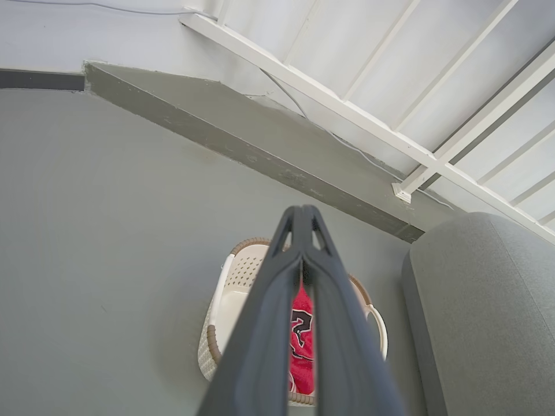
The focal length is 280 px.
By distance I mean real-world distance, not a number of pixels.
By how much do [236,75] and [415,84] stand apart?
25.25 inches

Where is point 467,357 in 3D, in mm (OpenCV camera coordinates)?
(352, 278, 504)

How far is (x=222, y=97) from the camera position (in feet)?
2.873

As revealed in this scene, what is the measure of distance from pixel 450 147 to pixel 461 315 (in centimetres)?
56.0

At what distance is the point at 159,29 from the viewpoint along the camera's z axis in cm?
69.1

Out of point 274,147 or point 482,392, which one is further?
point 274,147

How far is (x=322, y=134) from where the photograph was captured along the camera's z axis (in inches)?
41.33

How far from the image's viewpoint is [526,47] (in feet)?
2.756

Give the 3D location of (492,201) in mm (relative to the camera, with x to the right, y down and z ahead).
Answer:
(792, -22, 993)

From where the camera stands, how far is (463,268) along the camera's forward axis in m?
0.592

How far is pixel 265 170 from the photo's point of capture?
2.747 feet

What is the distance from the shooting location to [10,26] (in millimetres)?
536

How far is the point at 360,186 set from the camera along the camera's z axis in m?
0.932

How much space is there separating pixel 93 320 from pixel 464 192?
53.73 inches

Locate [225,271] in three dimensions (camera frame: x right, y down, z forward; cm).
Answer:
(-7.5, 9.2, 42.1)

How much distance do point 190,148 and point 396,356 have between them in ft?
2.396

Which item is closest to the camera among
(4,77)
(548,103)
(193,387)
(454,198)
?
(193,387)

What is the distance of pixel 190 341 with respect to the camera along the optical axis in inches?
19.31

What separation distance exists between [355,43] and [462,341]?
91.5cm

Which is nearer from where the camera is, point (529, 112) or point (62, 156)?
point (62, 156)

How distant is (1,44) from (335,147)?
92.1 centimetres

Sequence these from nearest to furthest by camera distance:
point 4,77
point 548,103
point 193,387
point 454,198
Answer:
point 193,387
point 4,77
point 548,103
point 454,198
